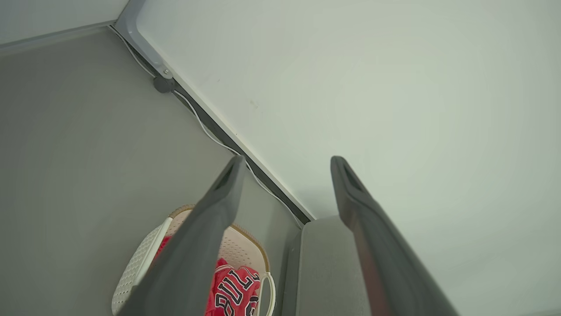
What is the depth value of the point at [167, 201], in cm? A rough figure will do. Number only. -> 48
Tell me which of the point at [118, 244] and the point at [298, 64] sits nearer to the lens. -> point at [118, 244]
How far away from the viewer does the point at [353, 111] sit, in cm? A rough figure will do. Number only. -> 60
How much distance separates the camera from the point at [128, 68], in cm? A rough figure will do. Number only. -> 53
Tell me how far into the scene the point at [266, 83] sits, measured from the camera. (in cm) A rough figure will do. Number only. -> 58
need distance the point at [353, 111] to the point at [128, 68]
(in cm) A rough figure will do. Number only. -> 61
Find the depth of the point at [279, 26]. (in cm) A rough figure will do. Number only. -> 50
